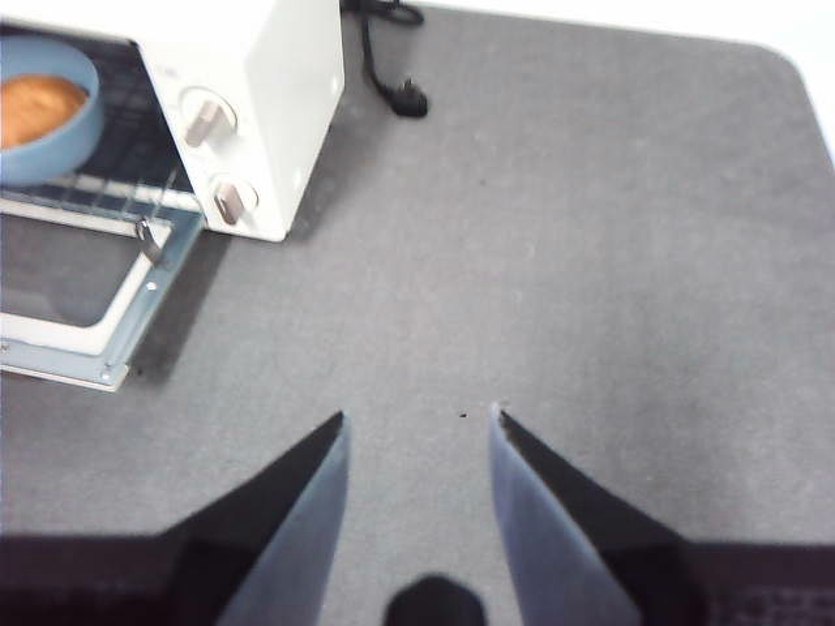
> The oven @ (281, 91) sits on which side of the fingers, left or right?
A. left
B. right
A
> how far ahead of the gripper tips is the bowl @ (78, 131) along its axis
A. 1142 millimeters
B. 472 millimeters
C. 304 millimeters
D. 734 millimeters
C
> How far does the camera sit from the oven @ (281, 91)?
A. 411 millimeters
B. 692 millimeters
C. 1166 millimeters
A
> Quick one: depth of the orange-brown potato @ (39, 107)?
A. 237 millimeters
B. 401 millimeters
B
